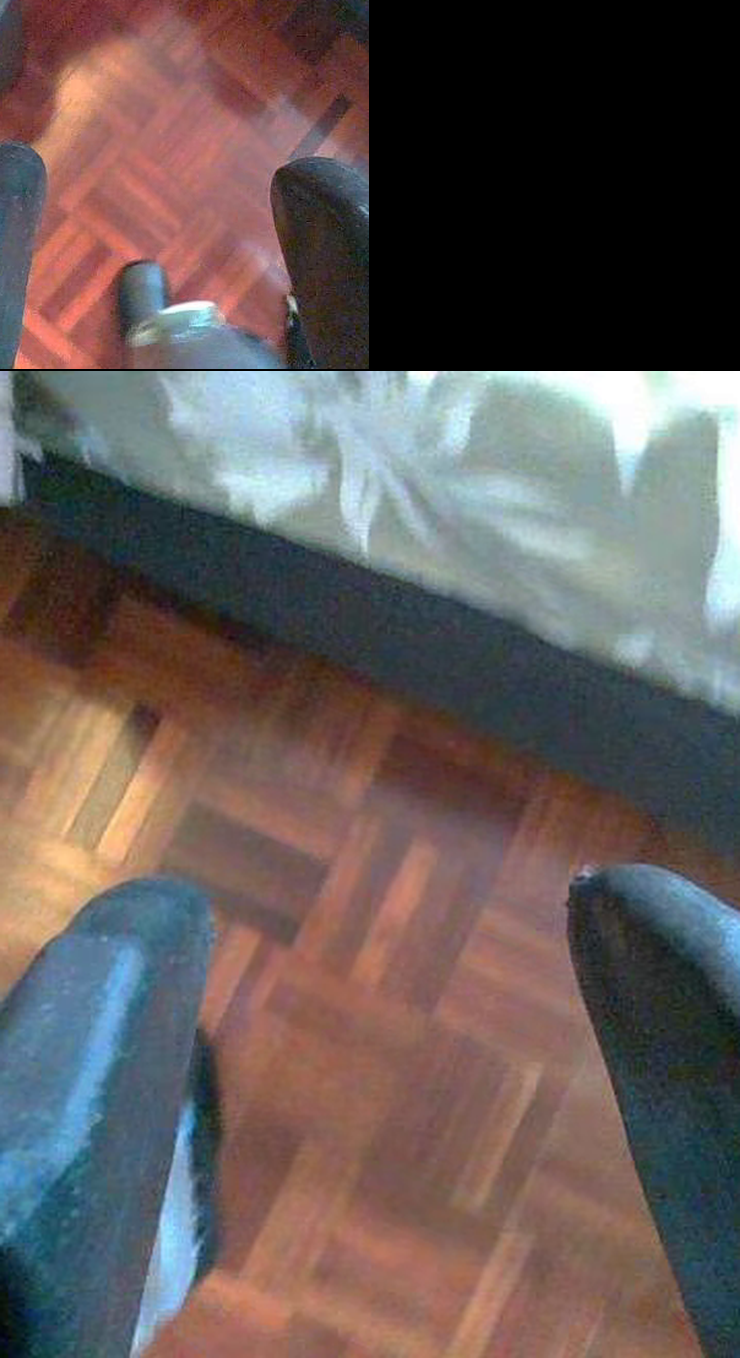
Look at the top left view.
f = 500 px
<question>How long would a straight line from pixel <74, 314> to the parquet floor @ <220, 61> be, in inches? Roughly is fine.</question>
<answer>I'd say 16 in.</answer>
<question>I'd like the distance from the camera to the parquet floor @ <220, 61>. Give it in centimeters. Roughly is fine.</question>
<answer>The depth is 68 cm.</answer>
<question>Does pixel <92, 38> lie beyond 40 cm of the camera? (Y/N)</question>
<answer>Y</answer>
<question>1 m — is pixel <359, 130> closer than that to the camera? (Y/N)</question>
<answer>Y</answer>
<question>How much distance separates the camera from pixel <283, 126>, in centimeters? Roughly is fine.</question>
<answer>About 69 cm from the camera.</answer>
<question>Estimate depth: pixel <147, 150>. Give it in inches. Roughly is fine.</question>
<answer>It's 26 in away.</answer>
